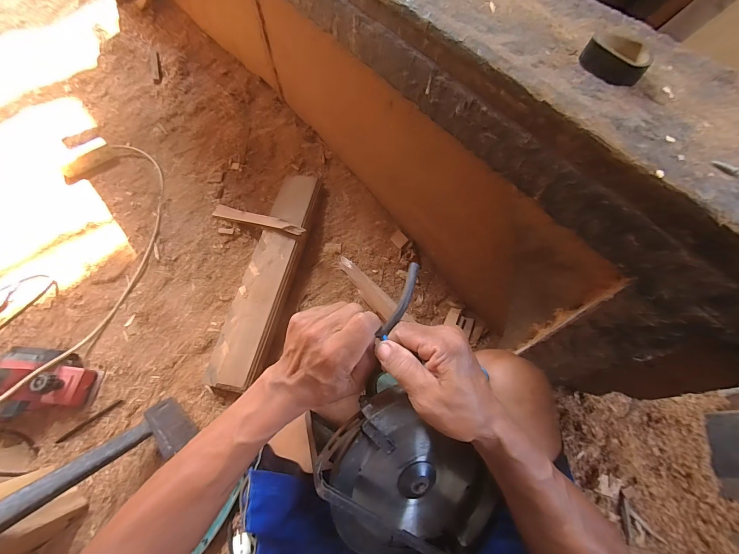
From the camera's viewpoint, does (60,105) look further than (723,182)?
Yes

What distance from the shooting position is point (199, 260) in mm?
873

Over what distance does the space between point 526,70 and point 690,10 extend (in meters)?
0.66

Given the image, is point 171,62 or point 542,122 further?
point 171,62

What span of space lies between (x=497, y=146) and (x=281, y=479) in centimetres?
45.7

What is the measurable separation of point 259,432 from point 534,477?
253mm

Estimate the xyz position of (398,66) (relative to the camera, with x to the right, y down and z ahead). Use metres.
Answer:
(0.033, -0.236, 0.351)

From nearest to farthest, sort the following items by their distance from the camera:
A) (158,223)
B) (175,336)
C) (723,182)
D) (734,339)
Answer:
(723,182) < (734,339) < (175,336) < (158,223)

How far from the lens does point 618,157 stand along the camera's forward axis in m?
0.23

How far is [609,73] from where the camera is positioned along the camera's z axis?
25.6cm

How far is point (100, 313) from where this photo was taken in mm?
808

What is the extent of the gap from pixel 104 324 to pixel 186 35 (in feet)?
4.13

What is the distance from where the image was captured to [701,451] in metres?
0.60

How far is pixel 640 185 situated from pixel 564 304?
0.646 feet

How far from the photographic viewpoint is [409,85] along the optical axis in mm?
353

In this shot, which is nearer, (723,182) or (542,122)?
(723,182)

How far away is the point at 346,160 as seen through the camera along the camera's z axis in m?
0.95

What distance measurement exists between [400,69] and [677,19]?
0.67m

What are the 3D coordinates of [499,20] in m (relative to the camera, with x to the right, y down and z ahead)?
(0.122, -0.240, 0.294)

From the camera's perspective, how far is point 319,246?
0.92 metres

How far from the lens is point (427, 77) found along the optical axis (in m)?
0.33

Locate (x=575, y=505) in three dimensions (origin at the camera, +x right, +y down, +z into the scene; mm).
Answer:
(187, 207, 284)

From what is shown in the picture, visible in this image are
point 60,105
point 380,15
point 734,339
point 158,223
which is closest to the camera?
point 734,339
